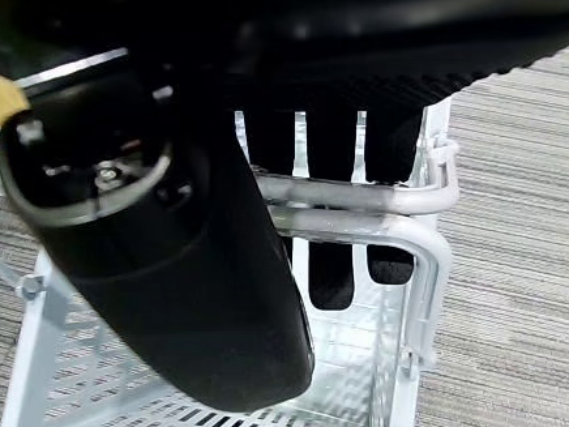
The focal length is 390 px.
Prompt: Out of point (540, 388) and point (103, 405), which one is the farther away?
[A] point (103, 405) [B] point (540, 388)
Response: [B]

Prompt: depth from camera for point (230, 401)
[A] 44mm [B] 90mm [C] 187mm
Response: [B]

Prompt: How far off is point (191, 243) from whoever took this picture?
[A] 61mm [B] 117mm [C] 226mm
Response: [A]

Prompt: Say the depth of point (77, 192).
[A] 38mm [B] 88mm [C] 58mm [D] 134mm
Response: [C]

